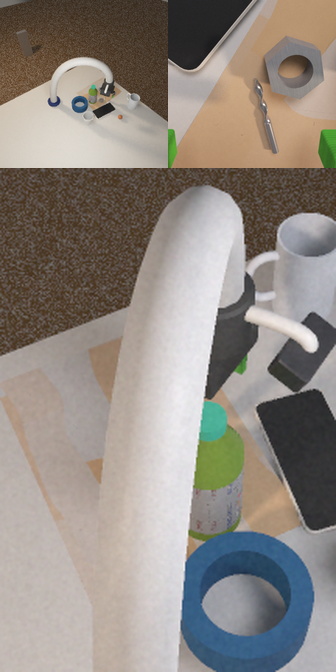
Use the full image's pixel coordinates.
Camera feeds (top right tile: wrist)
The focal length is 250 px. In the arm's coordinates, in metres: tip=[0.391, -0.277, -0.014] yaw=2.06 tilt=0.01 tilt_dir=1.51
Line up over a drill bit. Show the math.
Drill bit: pixel (266, 118)
Spot straight below the gripper: (248, 105)
Error right in the image: about 0.013 m
Error up in the image: about -0.008 m
Image right, in the arm's axes = (cos(yaw), sin(yaw)) = (cos(2.06), sin(2.06)) = (-0.470, 0.883)
Image up, in the arm's axes = (-sin(yaw), cos(yaw)) = (-0.883, -0.470)
Move = error right * image right + error up * image up = 0.013 * (-0.470, 0.883) + (-0.008) * (-0.883, -0.470) = (0.001, 0.015) m
Target = tip + move = (0.391, -0.277) + (0.001, 0.015) = (0.392, -0.262) m
Length of the move = sqrt(0.001^2 + 0.015^2) = 0.015 m
Lined up to begin with (within 0.02 m)? 0.015 < 0.02, so yes
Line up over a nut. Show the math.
Nut: pixel (301, 81)
Spot straight below the gripper: (248, 105)
Error right in the image: about 0.033 m
Error up in the image: about 0.022 m
Image right, in the arm's axes = (cos(yaw), sin(yaw)) = (cos(2.06), sin(2.06)) = (-0.470, 0.883)
Image up, in the arm's axes = (-sin(yaw), cos(yaw)) = (-0.883, -0.470)
Move = error right * image right + error up * image up = 0.033 * (-0.470, 0.883) + 0.022 * (-0.883, -0.470) = (-0.035, 0.019) m
Target = tip + move = (0.391, -0.277) + (-0.035, 0.019) = (0.356, -0.258) m
Length of the move = sqrt((-0.035)^2 + 0.019^2) = 0.040 m
Lined up to begin with (within 0.02 m)? 0.040 >= 0.02, so no
